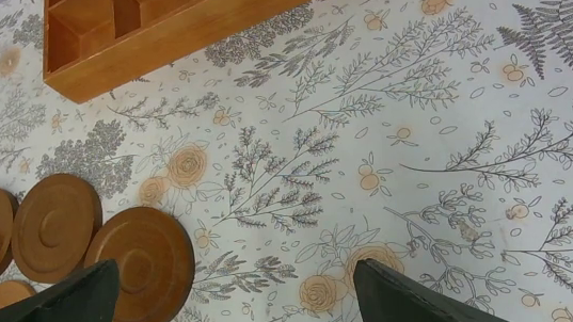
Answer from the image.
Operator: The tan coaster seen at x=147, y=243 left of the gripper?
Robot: Yes
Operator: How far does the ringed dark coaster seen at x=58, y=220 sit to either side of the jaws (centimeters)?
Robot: Just about 17.7 centimeters to the left.
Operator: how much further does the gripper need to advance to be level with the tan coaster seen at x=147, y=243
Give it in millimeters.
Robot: Looks like 130 millimeters.
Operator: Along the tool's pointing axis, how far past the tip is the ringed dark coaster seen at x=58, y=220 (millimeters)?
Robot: Roughly 178 millimeters.
